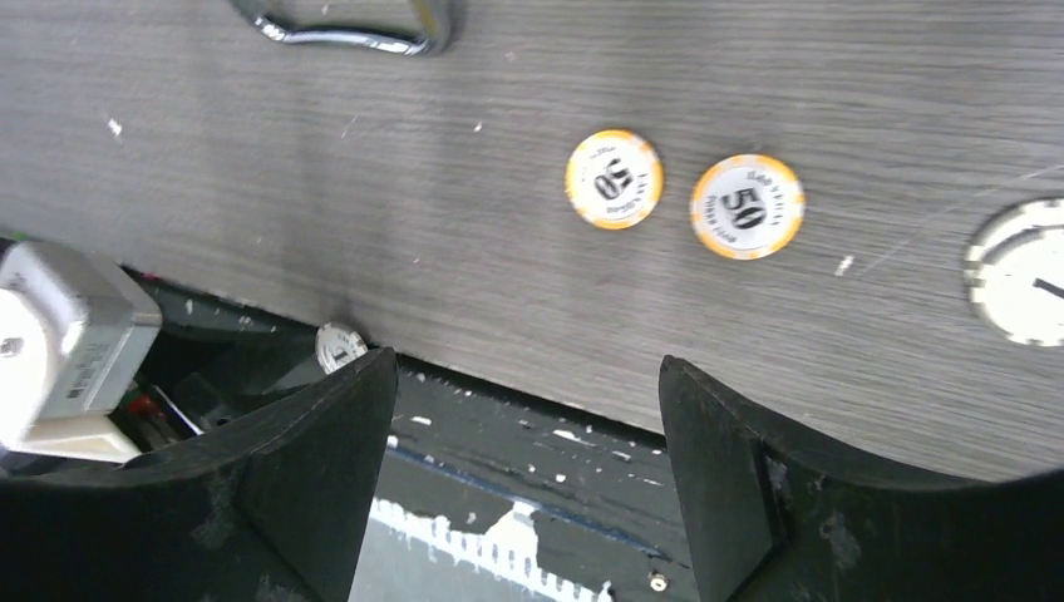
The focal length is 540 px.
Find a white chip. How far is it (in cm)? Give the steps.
Location: (748, 200)
Opposite edges: (690, 206), (803, 206)
Size in the image = 803 - 690 = 113 px
Physical size: about 4.0 cm
Distance = focal length * physical size / size in the image = 540 * 4.0 / 113 = 19.1 cm
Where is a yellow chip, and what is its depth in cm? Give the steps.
Location: (615, 181)
Opposite edges: (614, 129), (614, 228)
Size in the image = 228 - 129 = 99 px
Physical size: about 4.0 cm
Distance = focal length * physical size / size in the image = 540 * 4.0 / 99 = 21.8 cm
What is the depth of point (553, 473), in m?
0.292
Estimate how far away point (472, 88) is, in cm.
23.5
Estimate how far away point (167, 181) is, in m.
0.342
